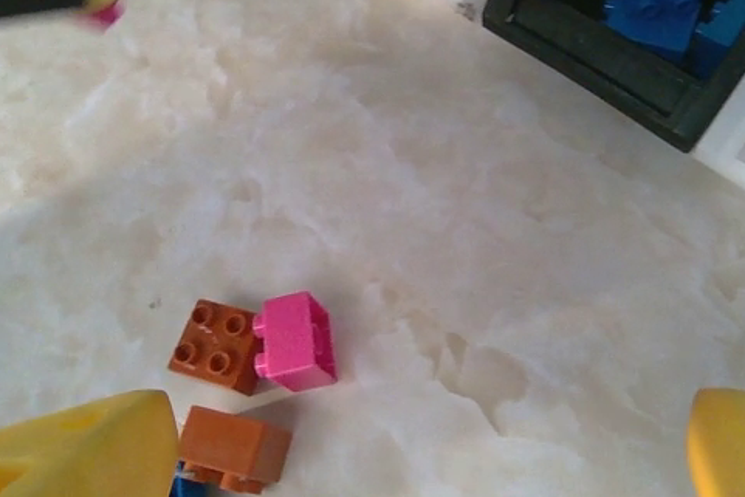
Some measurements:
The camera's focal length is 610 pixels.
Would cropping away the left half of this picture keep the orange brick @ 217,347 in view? No
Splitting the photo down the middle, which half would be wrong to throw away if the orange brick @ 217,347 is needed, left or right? Left
